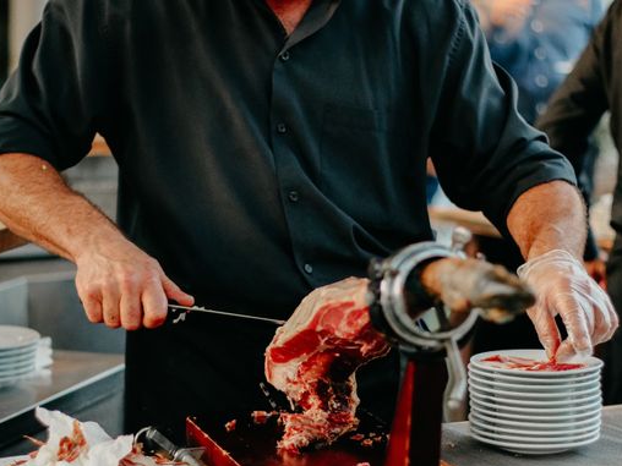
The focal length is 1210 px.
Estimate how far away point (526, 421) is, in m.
2.156
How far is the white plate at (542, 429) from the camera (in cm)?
215.0
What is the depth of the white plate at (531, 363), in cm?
220.3
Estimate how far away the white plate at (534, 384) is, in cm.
212.1
